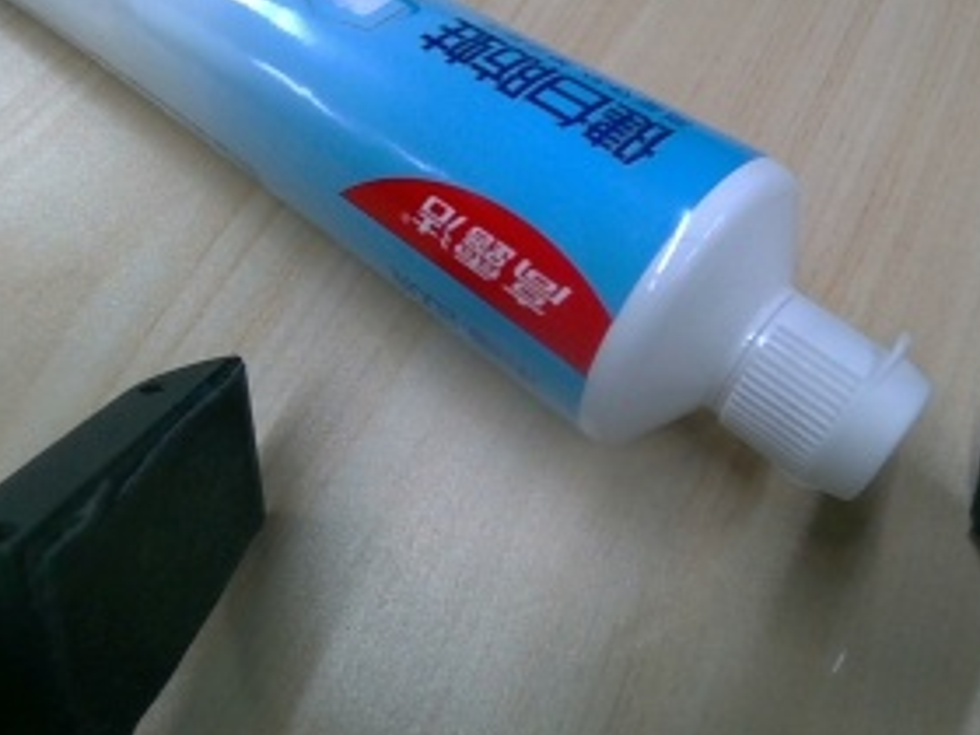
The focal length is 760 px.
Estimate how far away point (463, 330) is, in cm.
9.0
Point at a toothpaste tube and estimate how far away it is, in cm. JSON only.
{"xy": [575, 222], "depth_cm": 7.7}
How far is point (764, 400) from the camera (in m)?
0.079
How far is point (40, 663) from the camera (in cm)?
5.4
